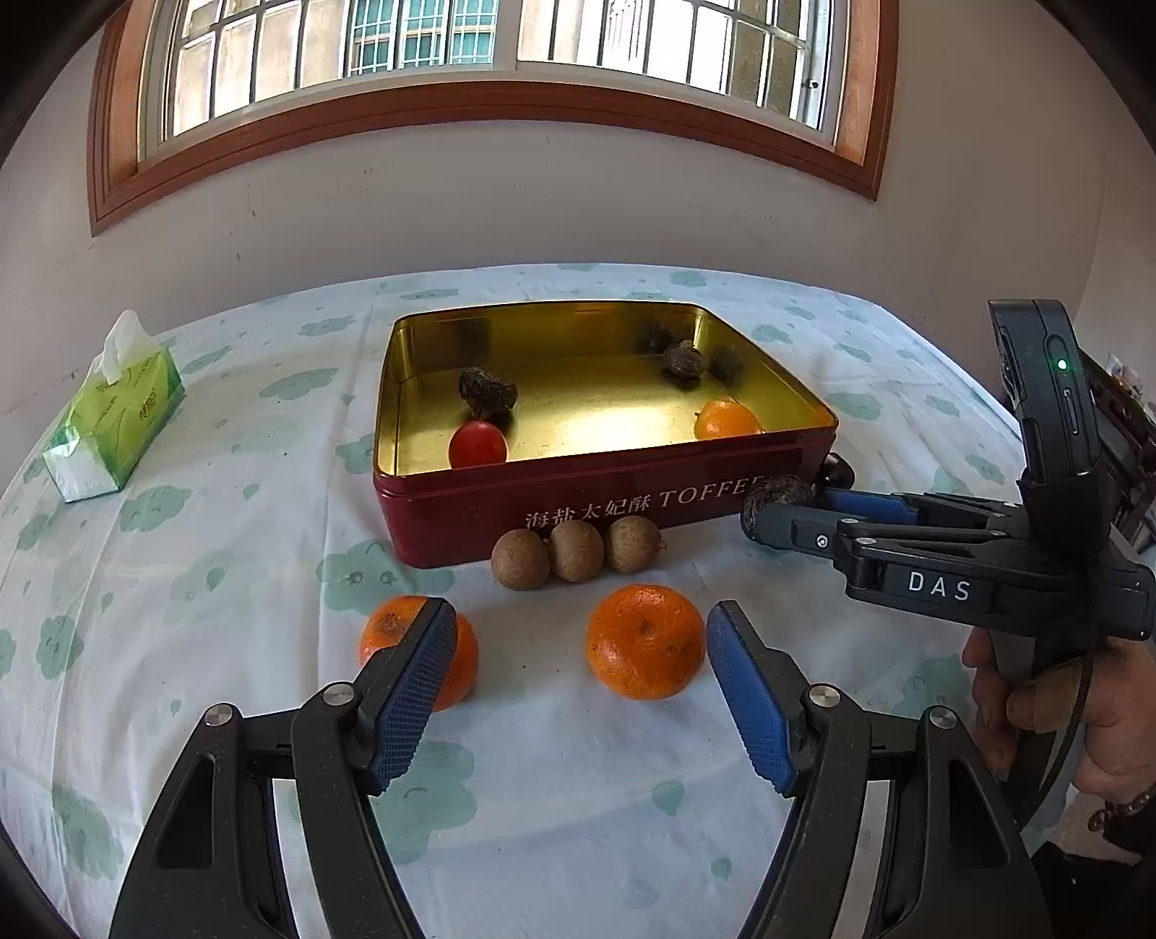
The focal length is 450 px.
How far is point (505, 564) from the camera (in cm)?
17.1
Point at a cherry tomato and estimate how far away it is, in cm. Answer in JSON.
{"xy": [477, 443], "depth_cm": 21.5}
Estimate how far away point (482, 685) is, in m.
0.150
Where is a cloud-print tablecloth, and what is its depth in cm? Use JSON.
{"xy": [216, 578], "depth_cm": 16.3}
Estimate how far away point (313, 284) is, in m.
0.558
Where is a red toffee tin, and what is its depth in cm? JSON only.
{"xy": [578, 498], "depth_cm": 18.5}
